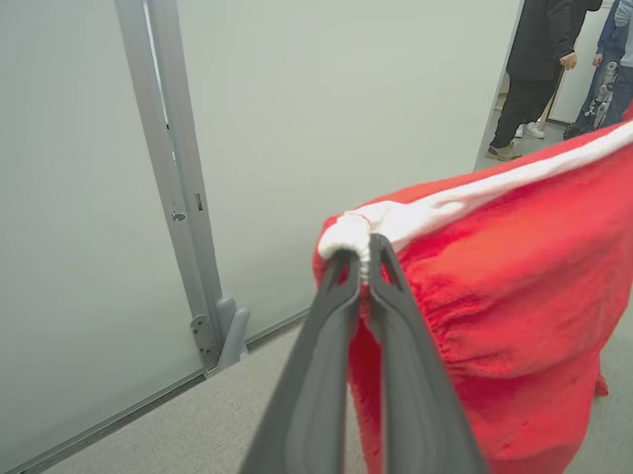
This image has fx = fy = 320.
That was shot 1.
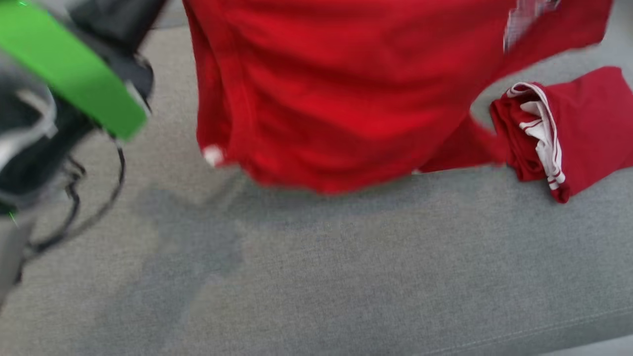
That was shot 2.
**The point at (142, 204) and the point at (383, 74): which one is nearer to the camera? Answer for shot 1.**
The point at (142, 204)

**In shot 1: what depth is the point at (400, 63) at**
27.1 in

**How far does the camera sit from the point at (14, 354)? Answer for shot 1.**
20.5 in

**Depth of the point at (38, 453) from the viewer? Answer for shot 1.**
24.2 in

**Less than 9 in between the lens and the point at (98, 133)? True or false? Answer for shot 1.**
False

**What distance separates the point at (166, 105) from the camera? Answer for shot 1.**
18.8 in

